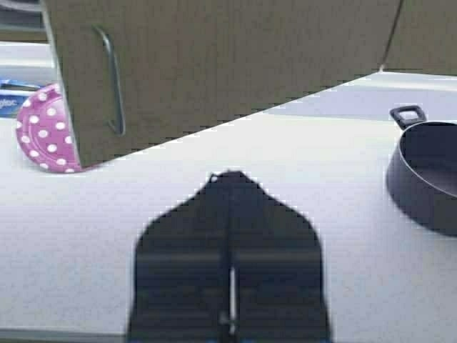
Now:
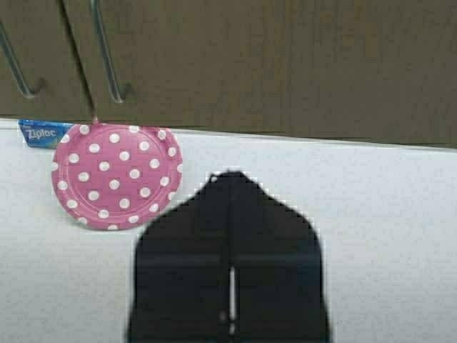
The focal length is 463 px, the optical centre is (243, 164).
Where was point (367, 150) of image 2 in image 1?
[273, 116]
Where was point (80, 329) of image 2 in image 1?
[47, 238]
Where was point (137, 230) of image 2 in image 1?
[89, 172]
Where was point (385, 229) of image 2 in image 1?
[286, 167]
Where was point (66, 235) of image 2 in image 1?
[29, 178]
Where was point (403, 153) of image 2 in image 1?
[301, 118]
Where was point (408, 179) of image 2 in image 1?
[304, 135]
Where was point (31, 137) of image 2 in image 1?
out of view
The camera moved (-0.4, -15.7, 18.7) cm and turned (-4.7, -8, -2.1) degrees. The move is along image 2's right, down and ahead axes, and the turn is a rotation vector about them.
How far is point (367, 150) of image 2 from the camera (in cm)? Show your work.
In image 1: (273, 116)
Lens distortion: small
With the camera's turn undone = (273, 116) rotated by (4.7, 8, 2.1) degrees = (342, 78)
Parallax in y = 78 - 150 = -72 px
Pixels from centre = 78 - 164 = -86 px
Depth = (focal length × move down - pixels from centre × move ahead) / parallax = (463 × (-15.7) - (-86) × 18.7) / (-72) = (-7269.1 - (-1608.2)) / (-72) = -5660.9 / (-72) = 78.6 cm
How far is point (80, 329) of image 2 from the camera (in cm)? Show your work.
In image 1: (47, 238)
Lens distortion: small
With the camera's turn undone = (47, 238) rotated by (4.7, 8, 2.1) degrees = (119, 191)
Parallax in y = 191 - 329 = -138 px
Pixels from centre = 191 - 164 = 27 px
Depth = (focal length × move down - pixels from centre × move ahead) / parallax = (463 × (-15.7) - 27 × 18.7) / (-138) = (-7269.1 - 504.9) / (-138) = -7774 / (-138) = 56.3 cm
